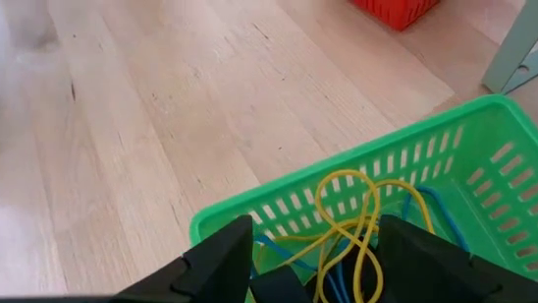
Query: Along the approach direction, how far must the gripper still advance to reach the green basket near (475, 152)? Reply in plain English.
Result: The fingertips would draw even with the green basket near (475, 152) after a forward move of 57 millimeters.
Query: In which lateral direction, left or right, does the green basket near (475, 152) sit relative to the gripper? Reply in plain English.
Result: Aligning the TCP with the green basket near (475, 152) requires a shift to the right.
